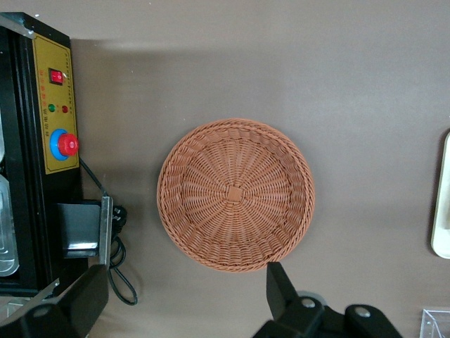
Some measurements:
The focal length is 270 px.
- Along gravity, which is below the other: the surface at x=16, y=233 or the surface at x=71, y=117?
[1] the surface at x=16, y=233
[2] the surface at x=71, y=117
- 2
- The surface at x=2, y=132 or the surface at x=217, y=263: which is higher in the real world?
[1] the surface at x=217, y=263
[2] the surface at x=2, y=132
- 2
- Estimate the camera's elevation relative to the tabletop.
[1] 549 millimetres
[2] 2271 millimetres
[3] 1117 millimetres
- 1
